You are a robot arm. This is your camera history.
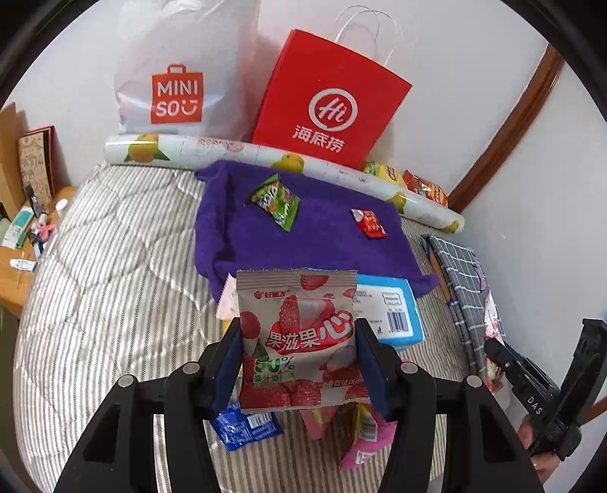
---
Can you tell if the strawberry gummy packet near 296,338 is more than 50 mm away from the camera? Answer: Yes.
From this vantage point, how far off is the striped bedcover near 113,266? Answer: 211 mm.
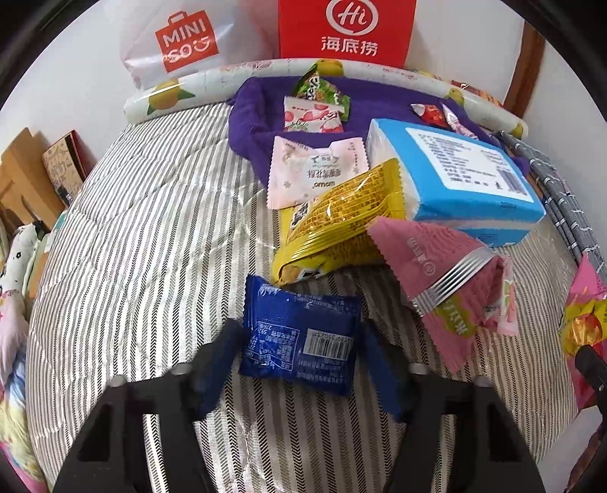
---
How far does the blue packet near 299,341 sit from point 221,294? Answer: 59 mm.
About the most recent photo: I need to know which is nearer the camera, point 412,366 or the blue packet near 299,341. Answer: Point 412,366.
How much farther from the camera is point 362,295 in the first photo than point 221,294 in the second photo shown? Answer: 112 mm.
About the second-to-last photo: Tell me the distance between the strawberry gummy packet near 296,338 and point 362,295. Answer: 158 mm.
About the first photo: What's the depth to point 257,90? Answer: 374 mm.
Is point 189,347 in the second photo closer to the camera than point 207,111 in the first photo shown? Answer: Yes.
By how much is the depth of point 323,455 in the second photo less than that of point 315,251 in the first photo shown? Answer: 249 mm.
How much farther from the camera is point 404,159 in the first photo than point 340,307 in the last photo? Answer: 456 mm.
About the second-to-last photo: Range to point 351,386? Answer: 99 mm.
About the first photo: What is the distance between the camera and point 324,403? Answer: 97 mm.
